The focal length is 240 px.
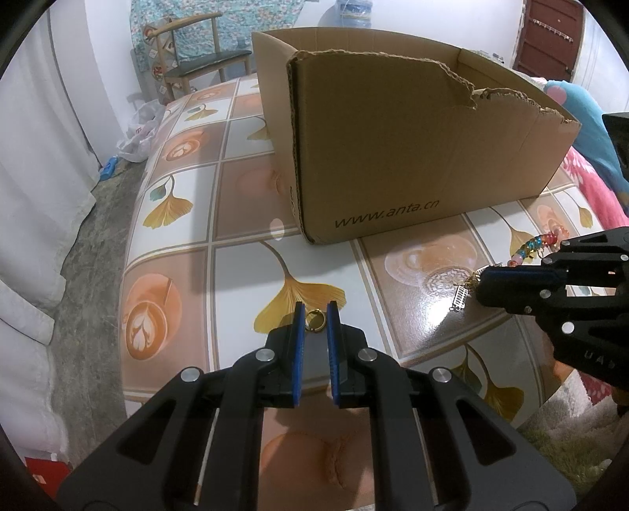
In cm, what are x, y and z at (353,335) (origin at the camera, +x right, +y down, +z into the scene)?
(1.5, 3.5, 9.3)

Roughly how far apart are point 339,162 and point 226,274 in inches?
3.72

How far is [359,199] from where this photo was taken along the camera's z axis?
4.90 inches

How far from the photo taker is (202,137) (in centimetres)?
23.8

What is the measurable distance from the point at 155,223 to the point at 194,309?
3.58 inches

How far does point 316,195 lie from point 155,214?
15.0 cm

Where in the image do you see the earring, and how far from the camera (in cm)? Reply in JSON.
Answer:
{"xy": [459, 299], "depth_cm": 13.2}

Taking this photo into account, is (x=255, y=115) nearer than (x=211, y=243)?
No

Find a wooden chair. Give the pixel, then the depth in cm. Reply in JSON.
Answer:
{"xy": [204, 62], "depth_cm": 83.3}

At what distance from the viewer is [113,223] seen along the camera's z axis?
786mm

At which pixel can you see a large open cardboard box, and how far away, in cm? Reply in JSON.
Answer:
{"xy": [413, 138], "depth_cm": 9.5}

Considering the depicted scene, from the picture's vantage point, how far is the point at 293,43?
19.5cm

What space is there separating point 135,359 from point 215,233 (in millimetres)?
104

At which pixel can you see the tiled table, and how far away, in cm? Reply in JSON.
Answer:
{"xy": [244, 275], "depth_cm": 14.2}

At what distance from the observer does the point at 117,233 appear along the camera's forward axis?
0.758 metres

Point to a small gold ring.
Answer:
(311, 327)

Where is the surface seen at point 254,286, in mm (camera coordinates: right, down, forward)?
(-37, 21, 138)

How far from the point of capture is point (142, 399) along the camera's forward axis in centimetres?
9.4

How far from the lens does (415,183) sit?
0.408 feet

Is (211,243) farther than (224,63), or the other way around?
(224,63)

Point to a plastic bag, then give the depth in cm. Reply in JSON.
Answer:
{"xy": [138, 134], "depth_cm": 93.9}

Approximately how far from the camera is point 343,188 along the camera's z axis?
0.376 ft

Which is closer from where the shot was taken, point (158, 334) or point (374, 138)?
point (374, 138)
